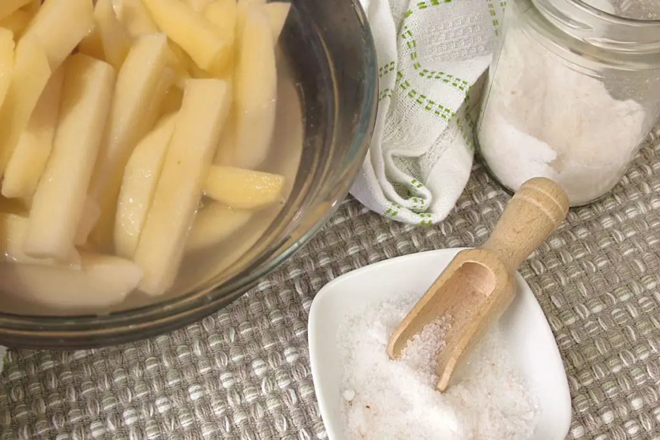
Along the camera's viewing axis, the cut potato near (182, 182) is 33.4 centimeters out.
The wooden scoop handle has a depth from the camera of 36.1 centimeters.
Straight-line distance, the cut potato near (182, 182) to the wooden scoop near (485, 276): 11.4 centimeters.
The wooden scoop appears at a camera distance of 36.0 centimeters.
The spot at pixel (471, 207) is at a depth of 41.1 centimeters.
